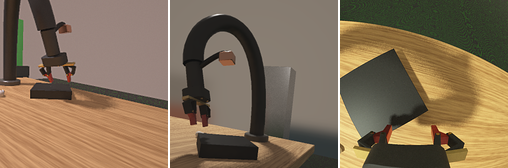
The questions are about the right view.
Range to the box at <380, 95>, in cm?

17.3 centimetres

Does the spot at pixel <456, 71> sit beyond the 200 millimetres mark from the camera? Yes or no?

Yes

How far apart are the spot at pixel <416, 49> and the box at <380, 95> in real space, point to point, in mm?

126 millimetres

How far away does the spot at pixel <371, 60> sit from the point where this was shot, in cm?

17.9 centimetres

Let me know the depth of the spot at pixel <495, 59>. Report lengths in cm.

137.7 centimetres

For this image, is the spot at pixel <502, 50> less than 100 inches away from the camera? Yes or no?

Yes

